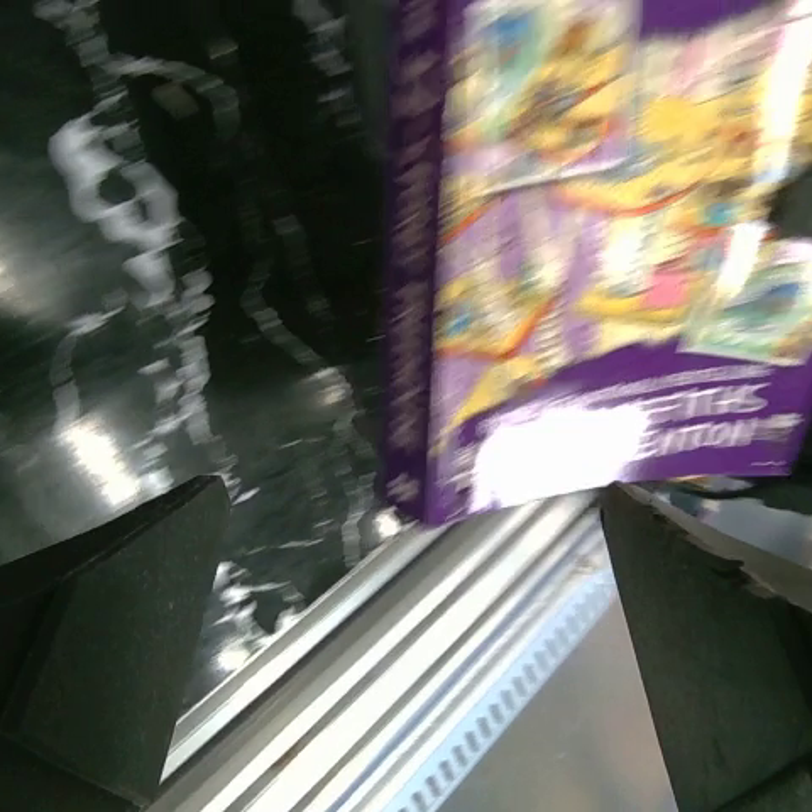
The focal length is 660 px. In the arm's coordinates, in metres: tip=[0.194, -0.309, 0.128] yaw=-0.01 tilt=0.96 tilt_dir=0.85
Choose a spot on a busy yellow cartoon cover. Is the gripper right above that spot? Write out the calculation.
Busy yellow cartoon cover: pixel (606, 254)
Going straight down, the gripper lands at: (190, 415)
Error right in the picture ≈ 0.057 m
Error up in the picture ≈ 0.056 m
Picture right, in the arm's axes = (cos(yaw), sin(yaw)) = (cos(-0.01), sin(-0.01)) = (1.000, -0.010)
Picture up, in the arm's axes = (-sin(yaw), cos(yaw)) = (0.010, 1.000)
Move = error right × picture right + error up × picture up = 0.057 × (1.000, -0.010) + 0.056 × (0.010, 1.000) = (0.058, 0.055) m
Goal = tip + move = (0.194, -0.309) + (0.058, 0.055) = (0.252, -0.254) m
Length of the move = √(0.058² + 0.055²) = 0.080 m
Lined up (within 0.02 m)? 0.080 ≥ 0.02, so no
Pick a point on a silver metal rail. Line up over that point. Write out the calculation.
Silver metal rail: pixel (471, 679)
Going straight down, the gripper lands at: (190, 415)
Error right in the picture ≈ 0.152 m
Error up in the picture ≈ -0.171 m
Picture right, in the arm's axes = (cos(yaw), sin(yaw)) = (cos(-0.01), sin(-0.01)) = (1.000, -0.010)
Picture up, in the arm's axes = (-sin(yaw), cos(yaw)) = (0.010, 1.000)
Move = error right × picture right + error up × picture up = 0.152 × (1.000, -0.010) + (-0.171) × (0.010, 1.000) = (0.150, -0.173) m
Goal = tip + move = (0.194, -0.309) + (0.150, -0.173) = (0.344, -0.482) m
Length of the move = √(0.150² + (-0.173)²) = 0.229 m
Lined up before moving (within 0.02 m)? 0.229 ≥ 0.02, so no
